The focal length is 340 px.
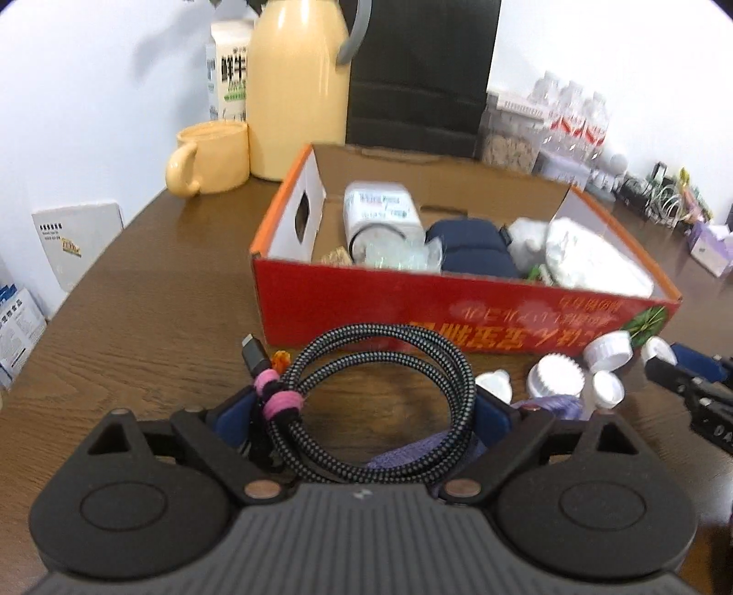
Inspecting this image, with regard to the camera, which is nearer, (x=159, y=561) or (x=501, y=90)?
(x=159, y=561)

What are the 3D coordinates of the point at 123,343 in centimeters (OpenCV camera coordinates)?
(-17.8, 2.8, 20.7)

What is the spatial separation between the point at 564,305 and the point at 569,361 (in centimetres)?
4.8

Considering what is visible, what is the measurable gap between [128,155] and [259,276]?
2.472 feet

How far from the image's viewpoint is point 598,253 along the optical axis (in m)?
0.242

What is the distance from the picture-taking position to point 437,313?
19.4 cm

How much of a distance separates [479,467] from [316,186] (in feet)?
1.065

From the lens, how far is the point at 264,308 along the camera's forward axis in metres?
0.194

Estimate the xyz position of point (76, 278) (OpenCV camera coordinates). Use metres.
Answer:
(-0.971, -0.090, 0.847)

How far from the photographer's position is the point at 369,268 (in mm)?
173

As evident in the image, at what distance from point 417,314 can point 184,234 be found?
263 mm

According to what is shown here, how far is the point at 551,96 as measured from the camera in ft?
1.692

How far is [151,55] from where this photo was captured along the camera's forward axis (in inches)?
18.40

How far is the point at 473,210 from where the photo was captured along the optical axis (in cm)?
39.3

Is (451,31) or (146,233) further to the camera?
(451,31)

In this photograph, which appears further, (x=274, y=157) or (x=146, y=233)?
(x=274, y=157)

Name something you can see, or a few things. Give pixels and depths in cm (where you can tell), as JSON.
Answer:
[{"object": "coiled cable", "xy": [367, 403]}, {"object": "purple pouch", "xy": [412, 456]}, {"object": "crinkled plastic bag", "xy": [399, 256], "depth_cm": 21.1}, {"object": "navy case", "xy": [474, 245], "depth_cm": 27.2}, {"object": "clear jar", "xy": [383, 218]}, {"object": "mug", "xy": [211, 158], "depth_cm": 36.1}]

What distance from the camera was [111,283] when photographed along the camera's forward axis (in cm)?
25.2
